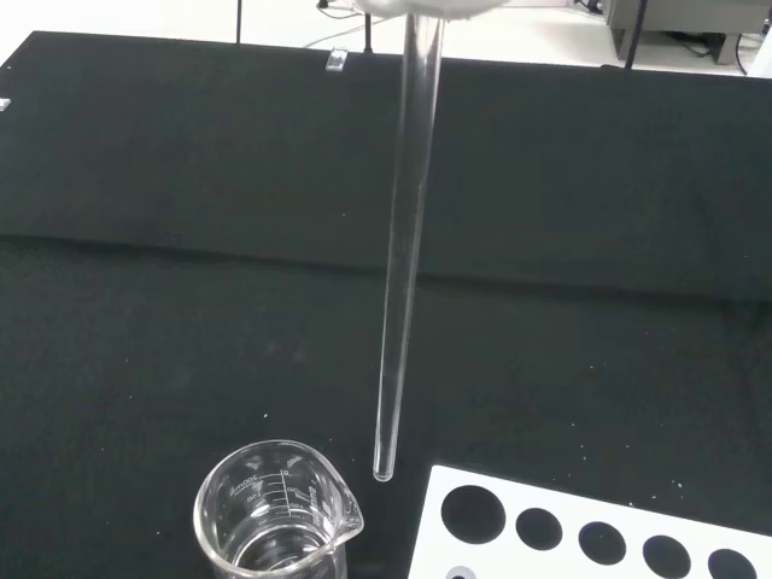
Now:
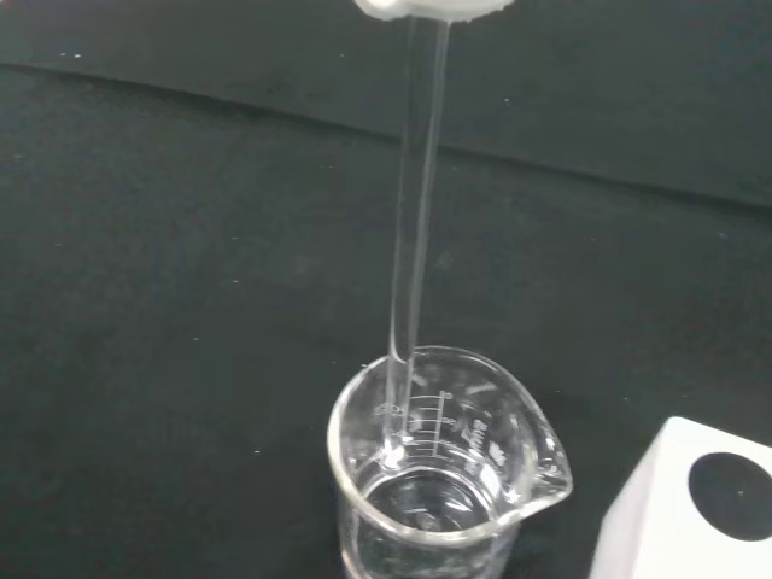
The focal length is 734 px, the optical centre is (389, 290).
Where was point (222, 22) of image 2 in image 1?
[103, 170]
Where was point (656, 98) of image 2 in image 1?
[460, 200]
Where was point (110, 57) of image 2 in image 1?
[8, 213]
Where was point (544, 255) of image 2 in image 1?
[376, 341]
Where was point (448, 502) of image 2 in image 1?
[304, 547]
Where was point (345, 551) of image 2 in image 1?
out of view
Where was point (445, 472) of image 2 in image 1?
[299, 526]
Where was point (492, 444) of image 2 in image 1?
[322, 502]
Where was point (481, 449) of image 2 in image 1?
[318, 506]
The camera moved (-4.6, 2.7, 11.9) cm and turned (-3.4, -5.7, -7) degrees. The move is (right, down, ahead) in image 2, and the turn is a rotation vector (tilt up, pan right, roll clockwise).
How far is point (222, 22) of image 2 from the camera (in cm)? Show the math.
Match in image 1: (103, 170)
Lens distortion: small
Corrected for the turn = (103, 170) rotated by (3.4, 5.7, 7) degrees = (200, 100)
Shift in y = 100 − 22 = 78 px
Pixels from centre = 100 − 290 = -190 px
Depth = (focal length × move down − pixels from centre × move ahead) ÷ shift = (734 × 2.7 − (-190) × 11.9) ÷ 78 = (1981.8 − (-2261)) ÷ 78 = 4242.8 ÷ 78 = 54.4 cm
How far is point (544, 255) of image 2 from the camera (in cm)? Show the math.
Match in image 1: (376, 341)
Lens distortion: small
Corrected for the turn = (376, 341) rotated by (3.4, 5.7, 7) degrees = (445, 300)
Shift in x = 445 − 544 = -99 px
Pixels from centre = 445 − 389 = 56 px
Depth = (focal length × move right − pixels from centre × move ahead) ÷ shift = (734 × (-4.6) − 56 × 11.9) ÷ (-99) = (-3376.4 − 666.4) ÷ (-99) = -4042.8 ÷ (-99) = 40.8 cm
